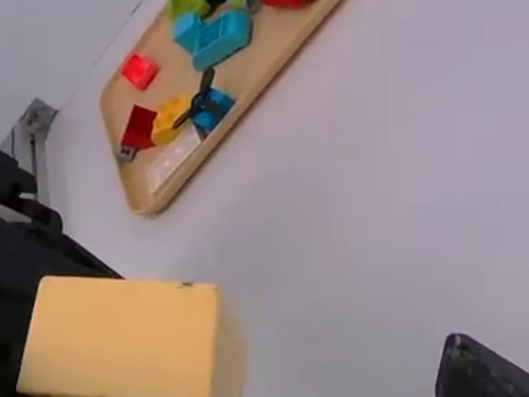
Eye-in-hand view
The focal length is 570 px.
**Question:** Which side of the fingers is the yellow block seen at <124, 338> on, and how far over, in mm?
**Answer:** left by 14 mm

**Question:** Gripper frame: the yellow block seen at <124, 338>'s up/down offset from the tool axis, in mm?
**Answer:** up by 8 mm

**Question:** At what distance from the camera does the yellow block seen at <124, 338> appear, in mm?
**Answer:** 90 mm

